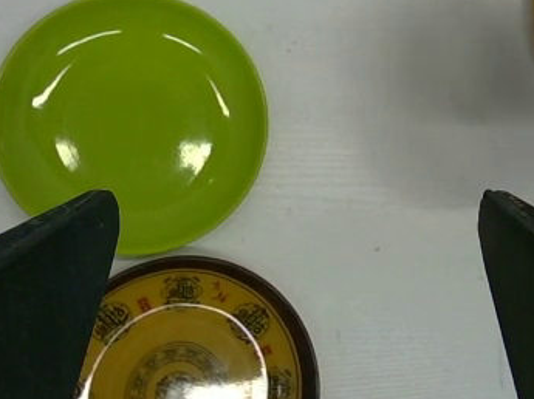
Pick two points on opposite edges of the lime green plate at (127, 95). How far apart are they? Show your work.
Physical span ≈ 14.9 cm
Edge pixels: (5, 62), (256, 175)
Span in pixels = √((256 - 5)² + (175 - 62)²) = 275 px
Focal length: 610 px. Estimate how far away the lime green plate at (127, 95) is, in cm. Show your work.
Depth = focal length × physical span / span in pixels = 610 × 14.9 / 275 = 33.1 cm
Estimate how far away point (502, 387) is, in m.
0.387
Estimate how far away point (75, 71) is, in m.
0.338
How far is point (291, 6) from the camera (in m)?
0.391
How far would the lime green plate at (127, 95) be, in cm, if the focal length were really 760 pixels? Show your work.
Depth = focal length × physical span / span in pixels = 760 × 14.9 / 275 = 41.2 cm
